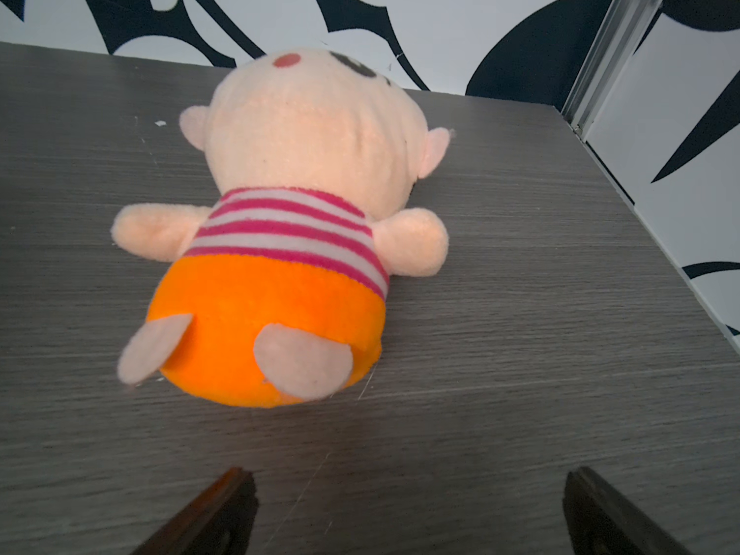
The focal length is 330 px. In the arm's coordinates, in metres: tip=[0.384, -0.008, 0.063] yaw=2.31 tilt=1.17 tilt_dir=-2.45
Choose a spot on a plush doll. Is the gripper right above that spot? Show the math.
Plush doll: at (289, 242)
Going straight down, the gripper lands at: (403, 516)
Error right in the image: about -0.051 m
Error up in the image: about 0.069 m
Image right, in the arm's axes = (cos(yaw), sin(yaw)) = (cos(2.31), sin(2.31)) = (-0.674, 0.739)
Image up, in the arm's axes = (-sin(yaw), cos(yaw)) = (-0.739, -0.674)
Move = error right * image right + error up * image up = -0.051 * (-0.674, 0.739) + 0.069 * (-0.739, -0.674) = (-0.017, -0.084) m
Target = tip + move = (0.384, -0.008) + (-0.017, -0.084) = (0.367, -0.092) m
Length of the move = sqrt((-0.017)^2 + (-0.084)^2) = 0.086 m
Lined up (within 0.02 m)? 0.086 >= 0.02, so no
